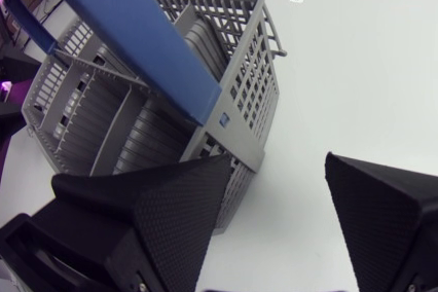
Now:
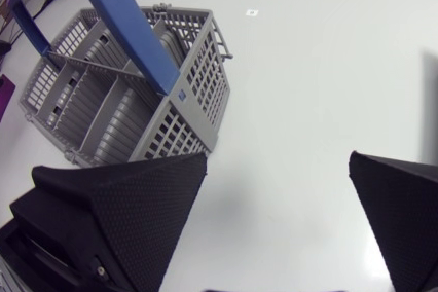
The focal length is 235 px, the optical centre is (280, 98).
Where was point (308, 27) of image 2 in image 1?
[367, 17]
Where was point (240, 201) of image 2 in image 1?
[287, 230]
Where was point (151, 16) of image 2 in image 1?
[177, 2]
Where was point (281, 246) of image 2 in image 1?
[330, 281]
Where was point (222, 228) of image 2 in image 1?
[264, 260]
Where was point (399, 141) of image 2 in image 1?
out of view
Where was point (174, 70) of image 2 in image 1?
[212, 87]
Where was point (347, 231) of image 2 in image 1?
hidden
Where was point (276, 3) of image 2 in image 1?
out of view
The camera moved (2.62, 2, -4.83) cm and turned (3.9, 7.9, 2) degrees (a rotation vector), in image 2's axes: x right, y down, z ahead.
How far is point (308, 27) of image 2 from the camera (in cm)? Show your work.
Match in image 1: (367, 17)
Lens distortion: too large to triangulate
Depth ≈ 33.4 cm
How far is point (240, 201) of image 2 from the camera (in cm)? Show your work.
Match in image 1: (287, 230)
Lens distortion: too large to triangulate
Depth ≈ 21.1 cm
